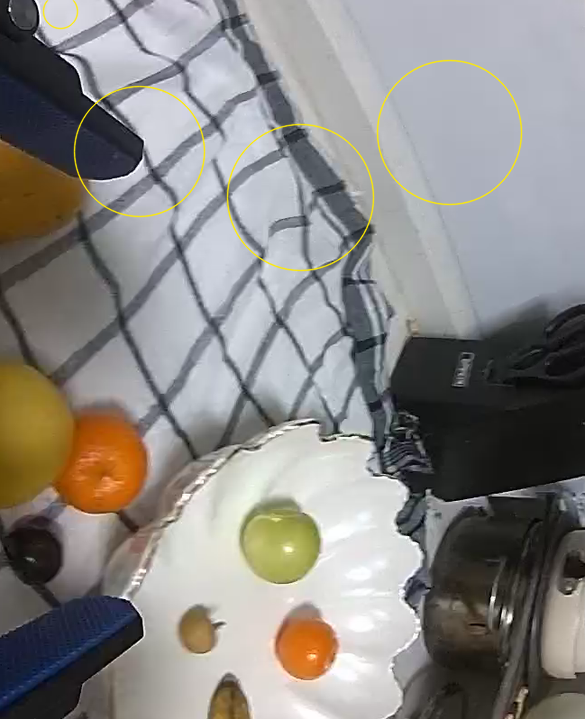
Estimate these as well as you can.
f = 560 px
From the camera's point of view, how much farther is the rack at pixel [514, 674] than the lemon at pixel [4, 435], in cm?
Depth difference is 26.4 centimetres.
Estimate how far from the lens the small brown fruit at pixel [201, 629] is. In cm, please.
Roughly 29.0 centimetres.
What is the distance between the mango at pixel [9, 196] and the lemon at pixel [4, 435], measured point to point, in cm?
10.0 centimetres or so.
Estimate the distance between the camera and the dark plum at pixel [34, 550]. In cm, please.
I'd estimate 21.7 centimetres.
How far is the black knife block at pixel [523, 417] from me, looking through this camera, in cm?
Approximately 43.6 centimetres.
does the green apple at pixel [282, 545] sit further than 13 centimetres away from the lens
yes
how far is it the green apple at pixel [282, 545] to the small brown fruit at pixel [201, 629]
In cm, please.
Approximately 6.9 centimetres.
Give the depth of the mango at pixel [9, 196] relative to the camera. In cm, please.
Looks like 20.6 centimetres.
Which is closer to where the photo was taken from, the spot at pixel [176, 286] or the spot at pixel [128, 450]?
The nearer one is the spot at pixel [128, 450].
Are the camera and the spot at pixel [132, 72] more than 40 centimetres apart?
no
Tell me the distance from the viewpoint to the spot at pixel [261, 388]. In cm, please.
The depth is 37.2 centimetres.
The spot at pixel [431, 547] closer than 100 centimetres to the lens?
yes
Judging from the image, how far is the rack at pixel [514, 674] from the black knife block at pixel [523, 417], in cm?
Estimated: 26.1 centimetres.
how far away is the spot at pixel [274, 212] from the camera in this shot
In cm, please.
Its depth is about 38.1 centimetres.
